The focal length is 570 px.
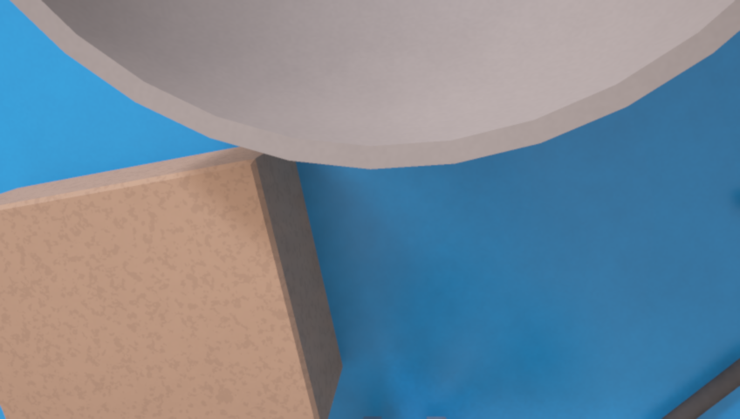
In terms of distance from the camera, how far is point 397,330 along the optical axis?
13.1 centimetres

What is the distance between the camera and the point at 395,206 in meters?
0.123

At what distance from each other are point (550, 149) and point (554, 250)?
2.2 cm

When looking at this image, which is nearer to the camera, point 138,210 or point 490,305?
point 138,210

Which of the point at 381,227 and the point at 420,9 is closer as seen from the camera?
the point at 420,9

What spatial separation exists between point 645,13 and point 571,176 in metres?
0.044

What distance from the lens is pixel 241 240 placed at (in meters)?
0.101

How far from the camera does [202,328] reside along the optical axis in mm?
106

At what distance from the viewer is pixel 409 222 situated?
0.124m

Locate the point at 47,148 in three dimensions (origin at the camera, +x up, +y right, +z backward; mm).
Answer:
(14, -72, -128)

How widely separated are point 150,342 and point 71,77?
0.060 m

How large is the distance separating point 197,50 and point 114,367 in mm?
63

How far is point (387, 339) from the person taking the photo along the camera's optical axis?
132 millimetres

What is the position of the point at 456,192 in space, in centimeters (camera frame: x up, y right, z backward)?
(0.4, 1.8, -12.1)

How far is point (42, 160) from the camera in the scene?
5.09 inches

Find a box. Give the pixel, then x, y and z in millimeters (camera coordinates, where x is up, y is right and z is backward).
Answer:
[165, 295], at (-16, -37, -105)

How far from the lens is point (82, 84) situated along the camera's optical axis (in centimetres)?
12.3
